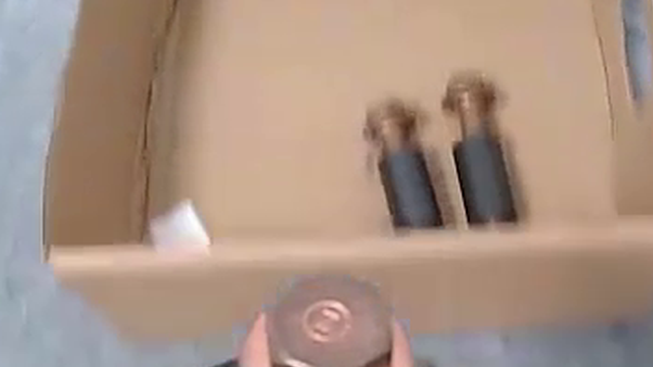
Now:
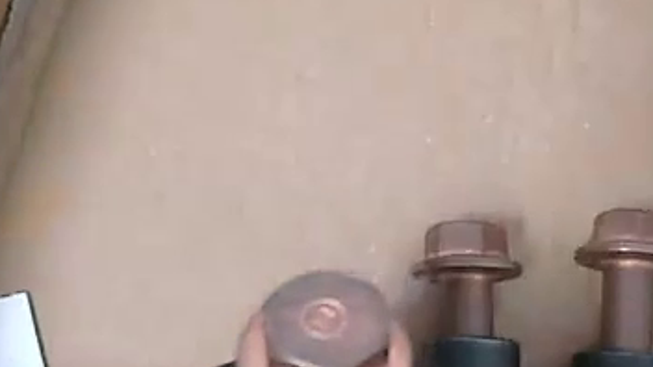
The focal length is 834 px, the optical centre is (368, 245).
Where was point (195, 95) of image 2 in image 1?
[240, 89]
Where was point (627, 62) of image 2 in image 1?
[450, 20]
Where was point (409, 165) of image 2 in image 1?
[350, 92]
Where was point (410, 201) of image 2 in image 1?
[354, 107]
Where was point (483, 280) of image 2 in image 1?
[391, 123]
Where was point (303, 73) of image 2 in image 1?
[289, 66]
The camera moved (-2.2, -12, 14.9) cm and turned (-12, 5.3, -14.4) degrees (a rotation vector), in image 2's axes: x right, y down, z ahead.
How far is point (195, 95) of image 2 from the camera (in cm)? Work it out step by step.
Same point in image 1: (240, 89)
Lens distortion: small
Corrected for the turn = (240, 89) rotated by (12, -5.3, 14.4) degrees = (219, -145)
Parallax in y = -145 - 95 = -240 px
Pixels from centre = -145 - 245 = -390 px
Depth = (focal length · move down - pixels from centre · move ahead) / parallax = (834 · (-12) - (-390) · 14.9) / (-240) = (-10008 - (-5811)) / (-240) = -4197 / (-240) = 17.5 cm
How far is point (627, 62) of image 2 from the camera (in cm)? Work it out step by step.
Same point in image 1: (450, 20)
Lens distortion: small
Corrected for the turn = (450, 20) rotated by (12, -5.3, 14.4) degrees = (457, -156)
Parallax in y = -156 - 62 = -218 px
Pixels from centre = -156 - 245 = -401 px
Depth = (focal length · move down - pixels from centre · move ahead) / parallax = (834 · (-12) - (-401) · 14.9) / (-218) = (-10008 - (-5974.9)) / (-218) = -4033.1 / (-218) = 18.5 cm
